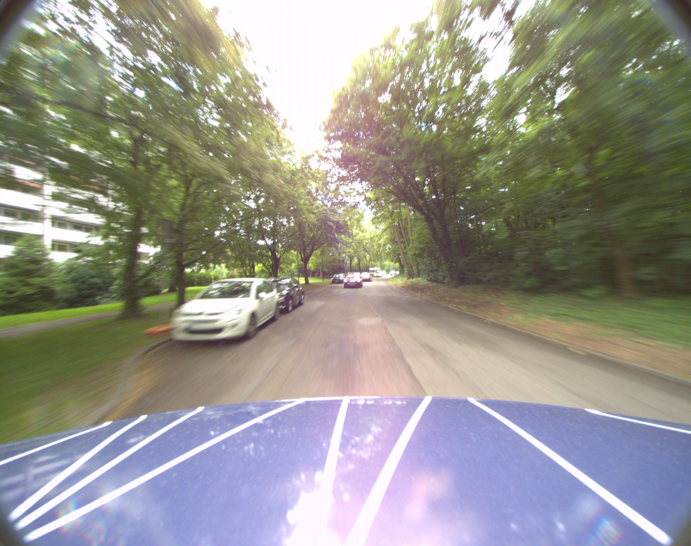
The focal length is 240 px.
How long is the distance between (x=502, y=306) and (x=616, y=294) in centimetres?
297

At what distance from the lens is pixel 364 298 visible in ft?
54.5

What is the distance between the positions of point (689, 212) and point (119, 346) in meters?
14.2

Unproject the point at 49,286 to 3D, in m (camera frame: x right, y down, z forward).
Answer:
(-20.42, 0.73, 16.69)

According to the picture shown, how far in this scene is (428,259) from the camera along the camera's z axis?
810 inches

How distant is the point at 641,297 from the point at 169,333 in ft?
38.5

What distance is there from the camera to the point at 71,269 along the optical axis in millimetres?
22363

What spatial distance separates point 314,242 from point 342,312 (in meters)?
22.7

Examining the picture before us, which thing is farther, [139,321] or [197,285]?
[197,285]

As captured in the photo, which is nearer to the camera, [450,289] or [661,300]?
[661,300]

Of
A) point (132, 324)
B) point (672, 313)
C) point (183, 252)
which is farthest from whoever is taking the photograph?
point (183, 252)

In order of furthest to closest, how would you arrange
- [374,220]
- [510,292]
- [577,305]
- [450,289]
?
1. [374,220]
2. [450,289]
3. [510,292]
4. [577,305]

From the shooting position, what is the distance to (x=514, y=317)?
7676 mm

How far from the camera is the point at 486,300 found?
1052 centimetres

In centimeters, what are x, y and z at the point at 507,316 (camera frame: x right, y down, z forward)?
(522, 133, 785)

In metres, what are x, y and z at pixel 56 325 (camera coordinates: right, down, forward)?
(-12.01, 2.07, 10.03)

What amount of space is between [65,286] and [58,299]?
40.5 inches

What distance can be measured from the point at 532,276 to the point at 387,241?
2976 centimetres

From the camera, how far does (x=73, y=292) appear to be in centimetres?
1994

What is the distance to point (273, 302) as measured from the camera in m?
8.08

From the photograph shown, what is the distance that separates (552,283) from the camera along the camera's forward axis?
9866mm

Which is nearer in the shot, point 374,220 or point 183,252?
point 183,252

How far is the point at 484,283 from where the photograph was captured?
1261cm
